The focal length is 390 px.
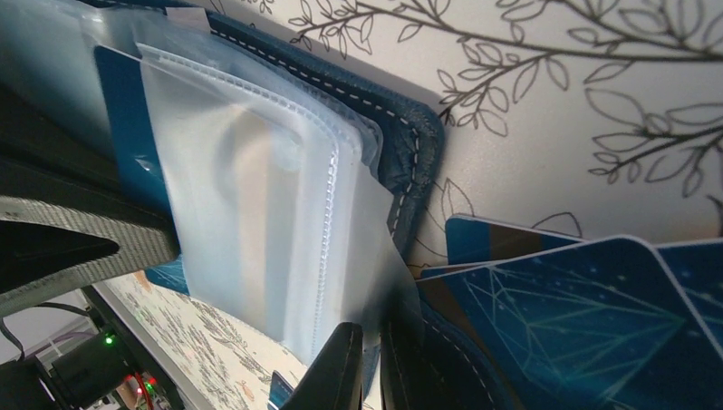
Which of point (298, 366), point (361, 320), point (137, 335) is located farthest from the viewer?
point (137, 335)

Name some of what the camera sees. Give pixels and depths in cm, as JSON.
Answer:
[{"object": "navy stitched cover", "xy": [410, 137], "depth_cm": 6.5}]

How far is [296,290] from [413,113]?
0.060 meters

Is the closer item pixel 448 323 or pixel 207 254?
pixel 448 323

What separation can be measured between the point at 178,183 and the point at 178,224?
0.050 ft

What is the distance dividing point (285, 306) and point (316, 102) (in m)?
0.063

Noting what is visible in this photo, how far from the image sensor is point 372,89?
6.6cm

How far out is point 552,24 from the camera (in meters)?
0.046

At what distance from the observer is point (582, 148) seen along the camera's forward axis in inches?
1.97

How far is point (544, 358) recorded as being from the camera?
6.8 cm

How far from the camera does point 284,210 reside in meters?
0.087

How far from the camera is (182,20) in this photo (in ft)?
0.282

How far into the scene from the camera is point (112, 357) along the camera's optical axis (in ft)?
1.365

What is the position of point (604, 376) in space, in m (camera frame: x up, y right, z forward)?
(-0.028, 0.039, 0.062)

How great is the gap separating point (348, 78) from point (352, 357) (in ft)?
0.169

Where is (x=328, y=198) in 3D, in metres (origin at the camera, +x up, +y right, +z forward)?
(0.001, -0.006, 0.077)

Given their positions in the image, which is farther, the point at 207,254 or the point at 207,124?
the point at 207,254

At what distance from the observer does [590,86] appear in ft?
0.152
